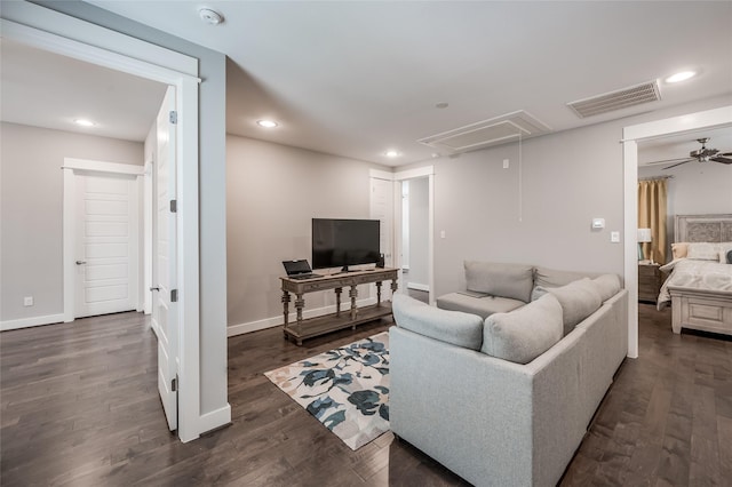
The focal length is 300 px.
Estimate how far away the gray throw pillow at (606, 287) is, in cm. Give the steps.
Opposite edges: (599, 275), (610, 298)
Physical size ≈ 23.5 cm
Size in pixels = √((610 - 599)² + (298 - 275)²) = 25 px
Distance = focal length · physical size / size in pixels = 300 · 23.5 / 25 = 282.0 cm
